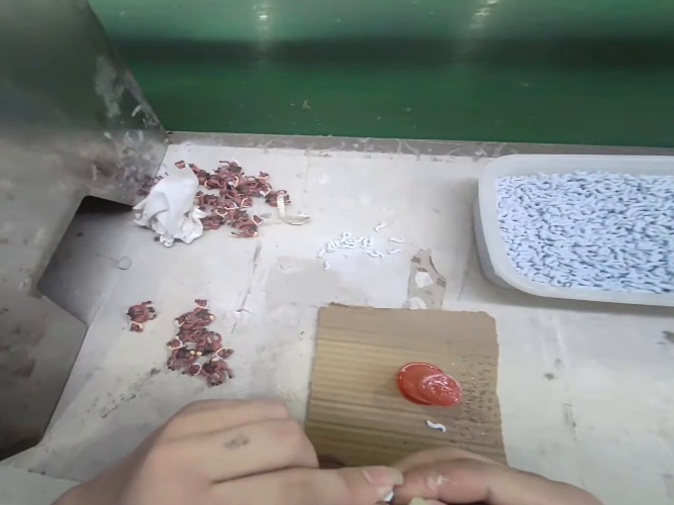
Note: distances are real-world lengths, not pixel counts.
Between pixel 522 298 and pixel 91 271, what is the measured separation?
39.0 cm

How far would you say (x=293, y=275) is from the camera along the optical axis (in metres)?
0.292

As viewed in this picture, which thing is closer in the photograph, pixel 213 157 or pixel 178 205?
pixel 178 205

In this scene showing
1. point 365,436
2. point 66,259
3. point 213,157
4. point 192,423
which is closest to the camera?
point 192,423

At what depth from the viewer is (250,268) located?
0.287 meters

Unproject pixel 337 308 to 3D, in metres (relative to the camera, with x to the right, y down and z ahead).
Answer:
(-0.001, 0.064, 0.279)

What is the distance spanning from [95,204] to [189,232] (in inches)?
4.82

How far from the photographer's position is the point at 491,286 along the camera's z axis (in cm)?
31.4

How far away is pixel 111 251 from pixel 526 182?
0.384 m

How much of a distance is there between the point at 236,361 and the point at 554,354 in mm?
250

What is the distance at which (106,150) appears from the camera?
228 millimetres

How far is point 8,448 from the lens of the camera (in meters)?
0.173

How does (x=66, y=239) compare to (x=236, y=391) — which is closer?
(x=236, y=391)

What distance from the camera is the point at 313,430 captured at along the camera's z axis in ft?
0.785

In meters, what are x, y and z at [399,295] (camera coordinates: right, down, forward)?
(0.051, 0.050, 0.298)

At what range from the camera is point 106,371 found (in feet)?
0.762

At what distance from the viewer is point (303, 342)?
0.267 meters

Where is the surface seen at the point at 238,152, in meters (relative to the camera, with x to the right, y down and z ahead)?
(-0.108, -0.146, 0.337)

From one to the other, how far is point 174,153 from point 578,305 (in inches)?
16.77

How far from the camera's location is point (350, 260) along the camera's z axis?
30.3 cm

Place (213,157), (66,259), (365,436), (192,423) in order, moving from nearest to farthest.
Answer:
(192,423) < (365,436) < (66,259) < (213,157)

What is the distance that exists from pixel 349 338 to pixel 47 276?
11.62 inches

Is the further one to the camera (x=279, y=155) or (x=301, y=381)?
(x=279, y=155)
